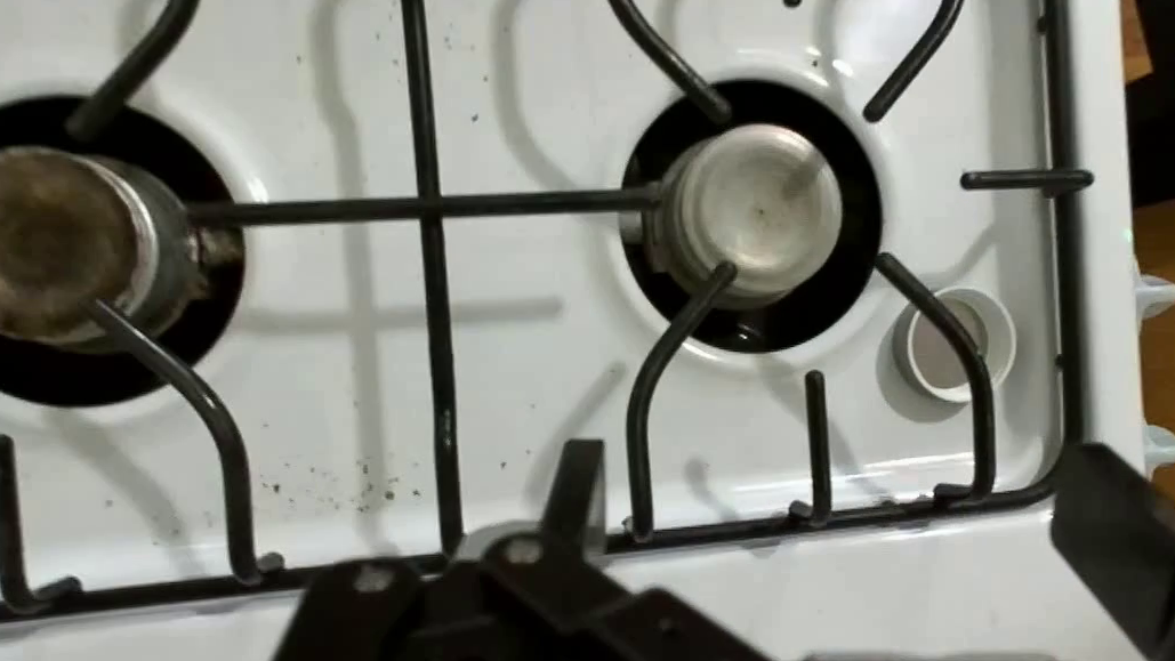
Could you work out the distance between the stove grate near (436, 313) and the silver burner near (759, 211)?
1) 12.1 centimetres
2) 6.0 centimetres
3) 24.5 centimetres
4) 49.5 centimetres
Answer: 1
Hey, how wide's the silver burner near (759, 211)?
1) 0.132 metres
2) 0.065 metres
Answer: 2
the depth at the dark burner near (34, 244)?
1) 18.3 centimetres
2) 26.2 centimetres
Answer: 2
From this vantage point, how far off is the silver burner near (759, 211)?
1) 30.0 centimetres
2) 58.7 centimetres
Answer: 1
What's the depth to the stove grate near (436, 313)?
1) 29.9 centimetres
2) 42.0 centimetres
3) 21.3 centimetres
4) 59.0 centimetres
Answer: 1
